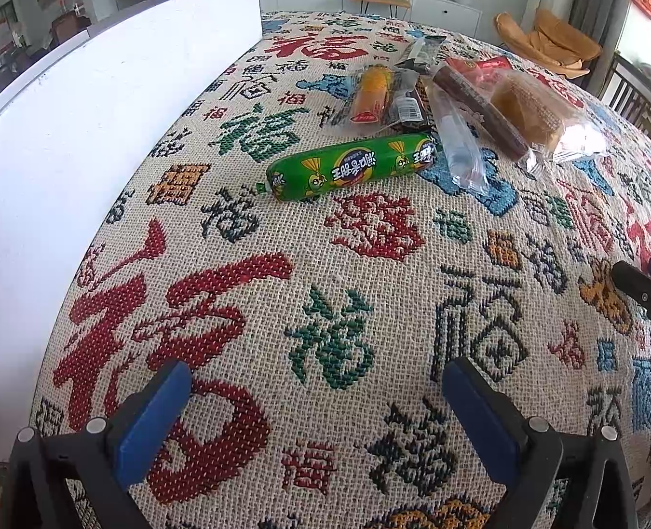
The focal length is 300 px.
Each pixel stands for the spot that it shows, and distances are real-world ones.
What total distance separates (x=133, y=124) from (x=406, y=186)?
0.17 metres

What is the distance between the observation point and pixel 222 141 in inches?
6.97

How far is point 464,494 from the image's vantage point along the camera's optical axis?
79mm

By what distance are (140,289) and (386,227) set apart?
0.12m

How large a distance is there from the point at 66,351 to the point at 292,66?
290mm

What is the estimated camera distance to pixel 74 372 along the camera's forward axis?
9.7 cm

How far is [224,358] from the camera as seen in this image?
0.351 ft

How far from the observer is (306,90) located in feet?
0.70

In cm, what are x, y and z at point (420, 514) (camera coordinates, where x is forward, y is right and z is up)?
(7.6, 3.6, -9.1)

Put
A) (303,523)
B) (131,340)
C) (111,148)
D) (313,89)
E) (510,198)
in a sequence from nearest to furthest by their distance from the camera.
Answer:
(303,523)
(131,340)
(111,148)
(510,198)
(313,89)

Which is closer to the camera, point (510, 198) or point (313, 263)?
point (313, 263)

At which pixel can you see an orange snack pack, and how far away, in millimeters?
(372, 94), 176 millimeters

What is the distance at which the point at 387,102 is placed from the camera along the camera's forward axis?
6.88 inches

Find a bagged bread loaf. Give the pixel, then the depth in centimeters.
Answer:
[533, 110], 16.2 centimeters

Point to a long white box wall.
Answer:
[70, 146]

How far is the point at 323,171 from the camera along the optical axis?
0.441 feet

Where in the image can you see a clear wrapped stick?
(458, 145)

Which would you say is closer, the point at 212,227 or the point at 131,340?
the point at 131,340

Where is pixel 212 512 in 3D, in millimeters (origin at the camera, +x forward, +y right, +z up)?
(75, -41, -91)

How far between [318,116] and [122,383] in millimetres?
197

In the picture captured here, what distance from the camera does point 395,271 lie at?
0.423 ft

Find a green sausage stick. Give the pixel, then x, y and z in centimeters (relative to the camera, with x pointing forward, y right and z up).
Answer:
(352, 169), at (13.8, 1.3, 4.6)
